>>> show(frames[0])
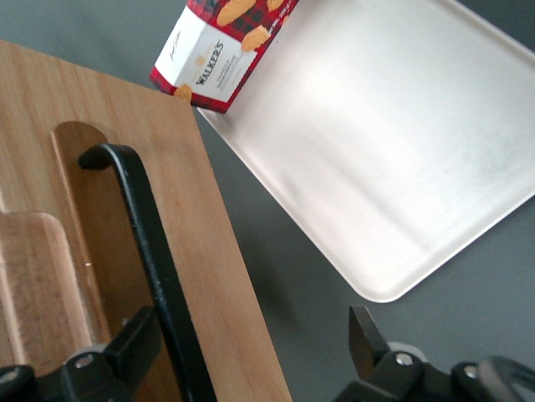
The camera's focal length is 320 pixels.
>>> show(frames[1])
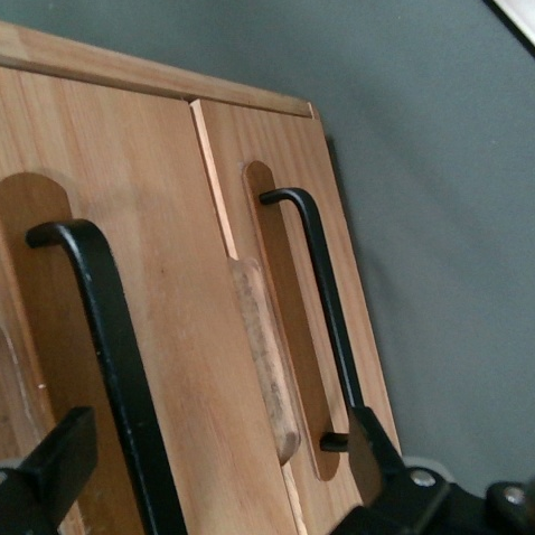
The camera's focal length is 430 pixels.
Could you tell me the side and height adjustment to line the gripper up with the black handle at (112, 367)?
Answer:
You'd go 1.1 inches to the left and 1.1 inches up.
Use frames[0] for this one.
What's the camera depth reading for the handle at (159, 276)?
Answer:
5.7 inches, roughly.
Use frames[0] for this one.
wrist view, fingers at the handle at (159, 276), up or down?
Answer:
The answer is up.
